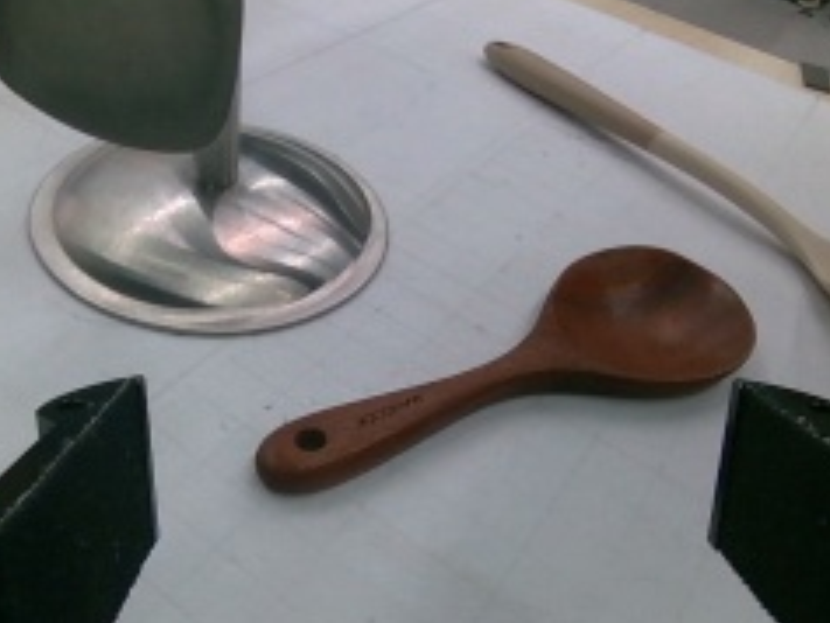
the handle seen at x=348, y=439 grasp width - 0.018 m
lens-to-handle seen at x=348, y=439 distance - 0.236 m
